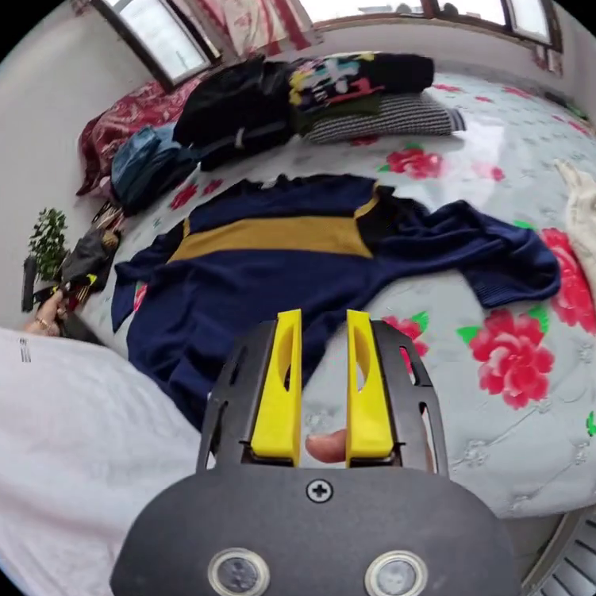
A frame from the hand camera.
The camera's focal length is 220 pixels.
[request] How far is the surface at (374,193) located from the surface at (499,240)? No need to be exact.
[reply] 8 inches
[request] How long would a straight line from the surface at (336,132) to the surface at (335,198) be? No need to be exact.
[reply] 10 inches
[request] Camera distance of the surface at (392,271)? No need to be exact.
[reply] 11 inches
